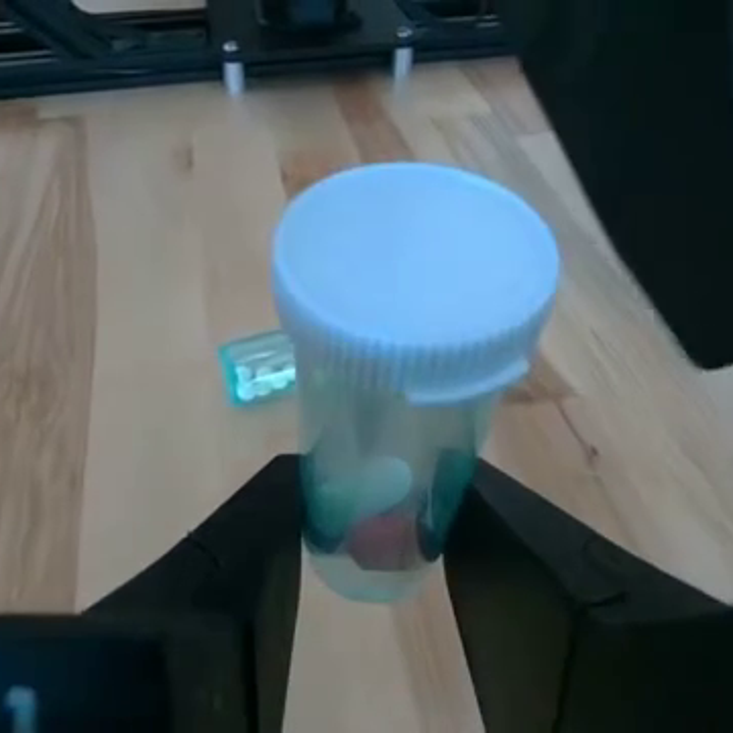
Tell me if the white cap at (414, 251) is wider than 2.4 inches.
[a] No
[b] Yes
[a]
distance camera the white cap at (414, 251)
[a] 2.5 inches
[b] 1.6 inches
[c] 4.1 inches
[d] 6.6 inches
[a]
